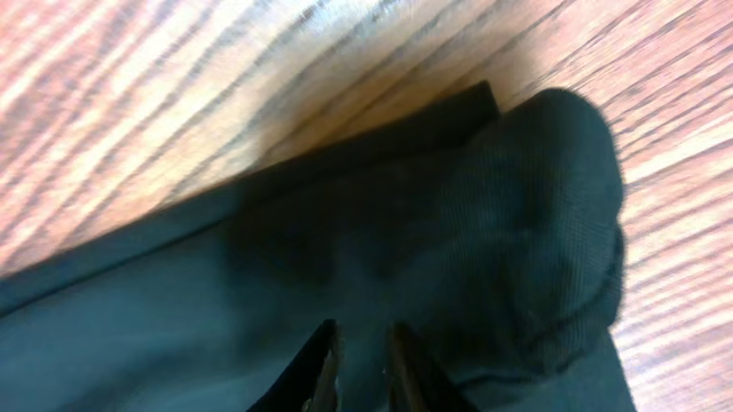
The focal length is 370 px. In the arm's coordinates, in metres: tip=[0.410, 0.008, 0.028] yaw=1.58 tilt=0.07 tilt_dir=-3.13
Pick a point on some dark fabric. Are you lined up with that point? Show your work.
Dark fabric: at (436, 224)
Where the gripper would land: (363, 275)
Gap right in the picture ≈ 0.023 m
Gap up in the picture ≈ 0.019 m
Picture right, in the arm's axes = (cos(yaw), sin(yaw)) = (cos(1.58), sin(1.58)) = (-0.009, 1.000)
Picture up, in the arm's axes = (-sin(yaw), cos(yaw)) = (-1.000, -0.009)
Move = gap right * picture right + gap up * picture up = 0.023 * (-0.009, 1.000) + 0.019 * (-1.000, -0.009) = (-0.019, 0.023) m
Goal = tip + move = (0.410, 0.008) + (-0.019, 0.023) = (0.391, 0.031) m
Distance to move = sqrt((-0.019)^2 + 0.023^2) = 0.030 m
Lined up (within 0.02 m)? 0.030 >= 0.02, so no
